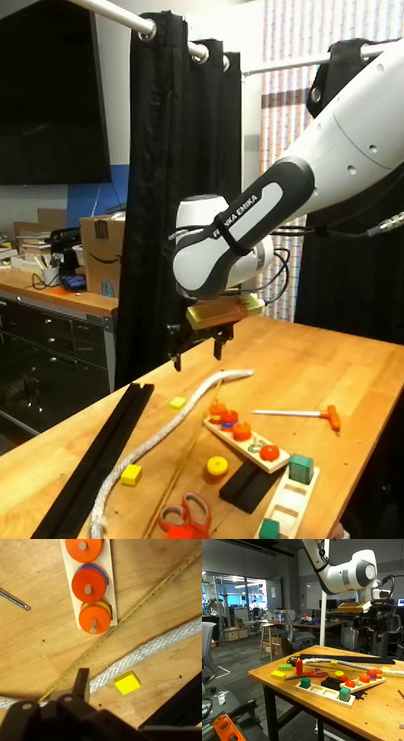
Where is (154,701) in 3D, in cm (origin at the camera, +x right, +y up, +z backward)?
(8.9, -10.1, -37.5)

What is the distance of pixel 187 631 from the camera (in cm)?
30.1

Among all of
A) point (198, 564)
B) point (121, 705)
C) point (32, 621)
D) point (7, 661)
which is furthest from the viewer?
point (121, 705)

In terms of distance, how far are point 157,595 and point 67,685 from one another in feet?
0.640

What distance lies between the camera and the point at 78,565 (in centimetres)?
26.2

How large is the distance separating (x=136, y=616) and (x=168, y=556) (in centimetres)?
8.4

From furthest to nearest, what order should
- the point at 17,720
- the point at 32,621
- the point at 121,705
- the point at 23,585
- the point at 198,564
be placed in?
the point at 121,705 → the point at 32,621 → the point at 23,585 → the point at 198,564 → the point at 17,720

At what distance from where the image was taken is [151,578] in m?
0.287

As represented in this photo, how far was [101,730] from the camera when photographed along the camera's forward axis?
0.085 meters

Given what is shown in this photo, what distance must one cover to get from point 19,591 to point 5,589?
0.018 m

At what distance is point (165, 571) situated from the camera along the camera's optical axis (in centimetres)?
28.2

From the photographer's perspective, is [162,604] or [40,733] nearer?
[40,733]

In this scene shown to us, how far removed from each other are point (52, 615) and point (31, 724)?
233 millimetres

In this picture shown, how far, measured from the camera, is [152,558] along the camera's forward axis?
27.6cm

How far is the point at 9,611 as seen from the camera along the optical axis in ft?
1.040

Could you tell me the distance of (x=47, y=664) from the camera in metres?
0.352

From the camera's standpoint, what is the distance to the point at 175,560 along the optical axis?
276 millimetres

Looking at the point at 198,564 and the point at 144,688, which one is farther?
the point at 144,688

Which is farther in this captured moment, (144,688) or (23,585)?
(144,688)

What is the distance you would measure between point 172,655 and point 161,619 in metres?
0.062

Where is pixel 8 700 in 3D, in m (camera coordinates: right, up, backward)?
(-0.145, -0.096, -0.367)

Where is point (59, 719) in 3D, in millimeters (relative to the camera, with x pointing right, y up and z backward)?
(-20, -39, -112)

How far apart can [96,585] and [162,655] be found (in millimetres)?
153
